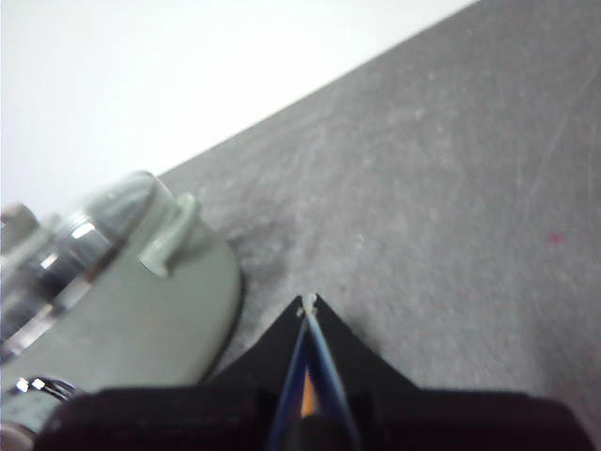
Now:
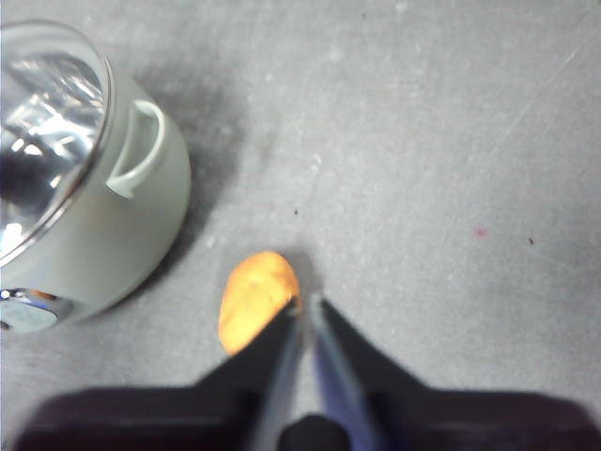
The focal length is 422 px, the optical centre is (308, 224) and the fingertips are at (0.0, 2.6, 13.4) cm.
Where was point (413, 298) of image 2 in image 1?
[493, 332]
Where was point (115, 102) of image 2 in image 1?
[155, 199]
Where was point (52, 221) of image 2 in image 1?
[76, 297]
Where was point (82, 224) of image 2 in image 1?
[114, 294]
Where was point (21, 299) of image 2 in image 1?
[56, 392]
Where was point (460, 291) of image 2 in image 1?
[553, 306]
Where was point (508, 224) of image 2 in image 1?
[586, 218]
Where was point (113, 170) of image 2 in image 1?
[146, 247]
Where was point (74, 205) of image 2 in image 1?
[104, 279]
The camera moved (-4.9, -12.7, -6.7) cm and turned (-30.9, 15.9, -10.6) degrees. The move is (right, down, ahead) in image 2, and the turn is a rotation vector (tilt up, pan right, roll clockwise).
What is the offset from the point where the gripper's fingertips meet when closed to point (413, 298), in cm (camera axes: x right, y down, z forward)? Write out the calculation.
Same point in image 1: (493, 332)
Lens distortion: small
With the camera's turn undone = (493, 332) rotated by (30.9, -15.9, 10.6) degrees = (363, 119)
Disparity in y = 119 − 298 = -179 px
Pixels from centre = 119 − 224 = -105 px
Depth = (focal length × move down − pixels from centre × move ahead) / disparity = (422 × (-12.7) − (-105) × (-6.7)) / (-179) = (-5359.4 − 703.5) / (-179) = -6062.9 / (-179) = 33.9 cm
Right of the camera = (x − centre x) × depth / focal length = (413 − 308) × 33.9 / 422 = 8.4 cm
Down from the camera = (y − centre y) × depth / focal length = (298 − 224) × 33.9 / 422 = 5.9 cm
From the fingertips = (right, down, depth) − fingertips = (8.4, 5.9, 33.9) − (0.0, 2.6, 13.4) = (8.4, 3.3, 20.5) cm
Between the fingers? no
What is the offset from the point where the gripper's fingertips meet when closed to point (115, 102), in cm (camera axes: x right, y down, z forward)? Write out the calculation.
Same point in image 1: (155, 199)
Lens distortion: small
With the camera's turn undone = (155, 199) rotated by (30.9, -15.9, 10.6) degrees = (-26, -156)
Disparity in y = -156 − 102 = -258 px
Pixels from centre = -156 − 224 = -380 px
Depth = (focal length × move down − pixels from centre × move ahead) / disparity = (422 × (-12.7) − (-380) × (-6.7)) / (-258) = (-5359.4 − 2546) / (-258) = -7905.4 / (-258) = 30.6 cm
Right of the camera ≈ -13.9 cm
Down from the camera ≈ -8.8 cm
From the fingertips = (right, down, depth) − fingertips = (-13.9, -8.8, 30.6) − (0.0, 2.6, 13.4) = (-13.9, -11.4, 17.2) cm
Between the fingers? no
